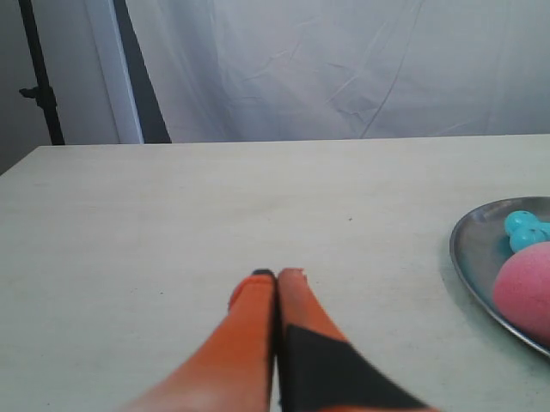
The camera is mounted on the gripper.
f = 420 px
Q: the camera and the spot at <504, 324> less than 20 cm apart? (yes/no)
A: No
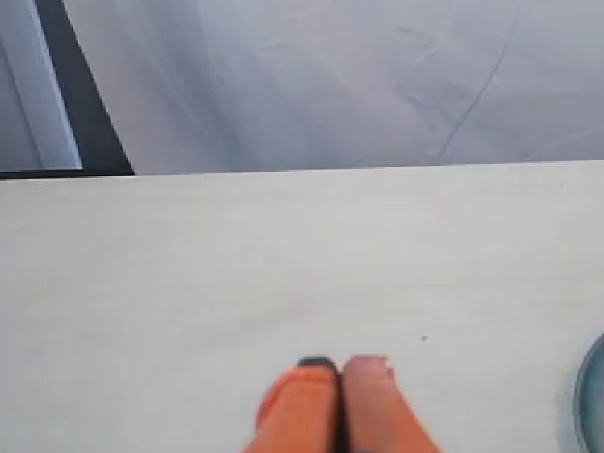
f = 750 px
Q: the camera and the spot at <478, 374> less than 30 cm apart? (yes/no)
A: No
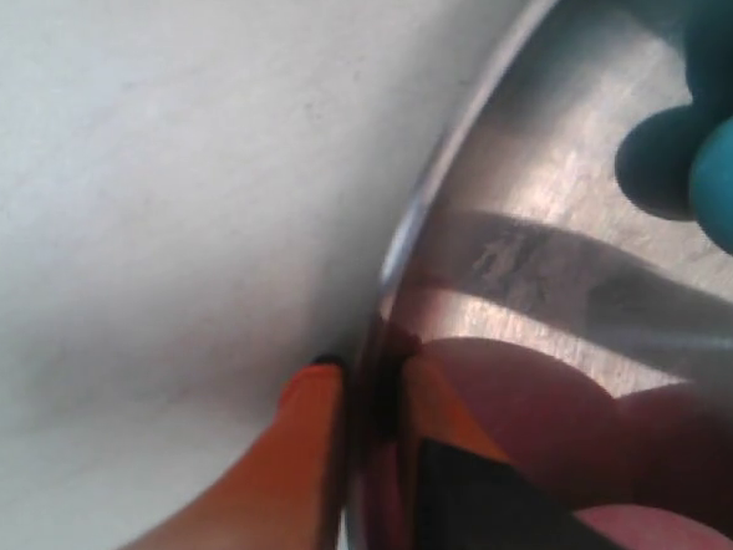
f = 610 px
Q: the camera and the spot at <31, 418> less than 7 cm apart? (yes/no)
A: No
